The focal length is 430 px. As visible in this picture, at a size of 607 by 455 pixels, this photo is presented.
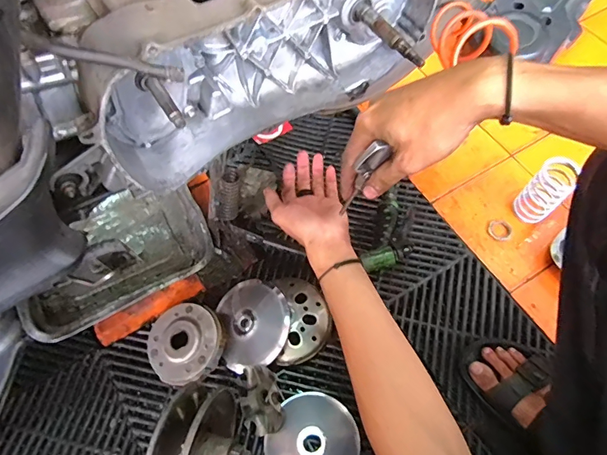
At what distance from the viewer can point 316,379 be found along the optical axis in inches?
25.05

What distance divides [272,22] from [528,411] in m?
0.599

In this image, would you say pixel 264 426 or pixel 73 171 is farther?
pixel 264 426

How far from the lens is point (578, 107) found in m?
0.277

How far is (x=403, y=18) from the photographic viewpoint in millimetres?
589

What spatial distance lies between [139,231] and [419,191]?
0.503 meters

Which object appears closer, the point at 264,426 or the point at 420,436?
the point at 420,436

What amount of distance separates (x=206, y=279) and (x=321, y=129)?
1.223ft

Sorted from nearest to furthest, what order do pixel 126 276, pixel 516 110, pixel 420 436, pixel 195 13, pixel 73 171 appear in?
pixel 516 110 → pixel 420 436 → pixel 195 13 → pixel 73 171 → pixel 126 276

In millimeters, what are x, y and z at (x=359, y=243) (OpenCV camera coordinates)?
(96, 28, 736)

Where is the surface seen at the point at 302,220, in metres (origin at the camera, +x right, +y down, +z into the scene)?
(-0.002, -0.008, 0.506)

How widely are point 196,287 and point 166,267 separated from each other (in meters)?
0.063

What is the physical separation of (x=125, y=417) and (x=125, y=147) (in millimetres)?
384

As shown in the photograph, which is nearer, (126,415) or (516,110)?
(516,110)

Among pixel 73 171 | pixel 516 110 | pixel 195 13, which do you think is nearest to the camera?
pixel 516 110

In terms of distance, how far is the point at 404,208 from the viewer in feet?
2.451

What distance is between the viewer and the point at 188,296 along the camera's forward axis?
69.4 centimetres

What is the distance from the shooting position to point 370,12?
529 millimetres

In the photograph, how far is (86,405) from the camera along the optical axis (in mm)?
625

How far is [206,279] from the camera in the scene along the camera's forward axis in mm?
708

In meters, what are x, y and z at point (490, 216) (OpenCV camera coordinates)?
(0.329, -0.020, 0.750)

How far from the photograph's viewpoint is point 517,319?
0.666 metres

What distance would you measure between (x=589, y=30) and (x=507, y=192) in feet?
1.490
